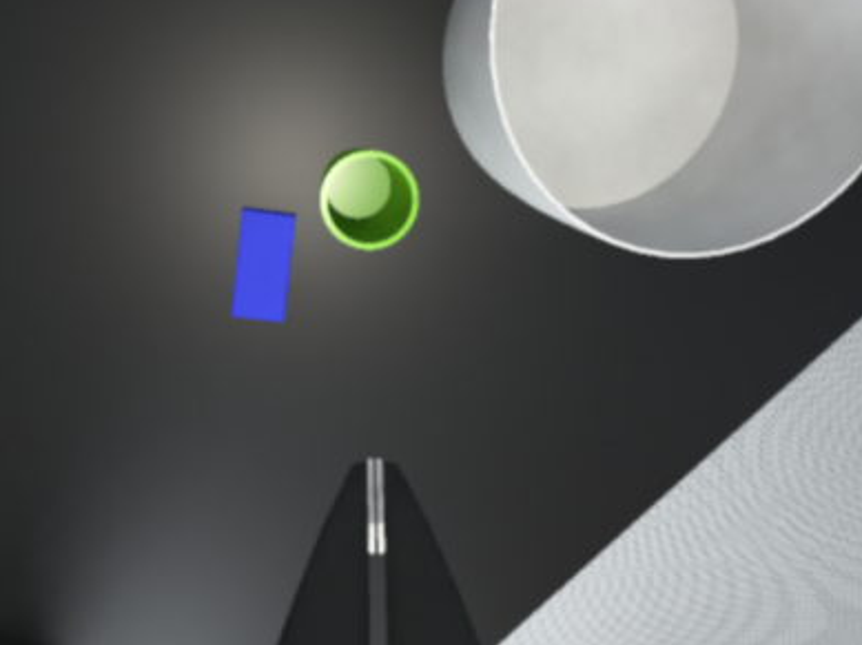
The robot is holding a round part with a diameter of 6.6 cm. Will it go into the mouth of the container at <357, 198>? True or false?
false

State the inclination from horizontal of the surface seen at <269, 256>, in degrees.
approximately 0 degrees

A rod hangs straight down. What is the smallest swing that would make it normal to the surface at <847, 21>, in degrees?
approximately 89 degrees

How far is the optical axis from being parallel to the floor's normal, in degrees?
approximately 20 degrees

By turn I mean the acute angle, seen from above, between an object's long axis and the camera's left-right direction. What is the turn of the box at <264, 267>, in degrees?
approximately 80 degrees

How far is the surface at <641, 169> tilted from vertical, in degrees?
approximately 90 degrees

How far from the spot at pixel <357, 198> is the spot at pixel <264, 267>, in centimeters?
approximately 6.5 cm

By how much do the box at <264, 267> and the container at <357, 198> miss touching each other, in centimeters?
approximately 1.7 cm

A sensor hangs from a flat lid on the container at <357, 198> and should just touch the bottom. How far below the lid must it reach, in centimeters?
approximately 7.4 cm

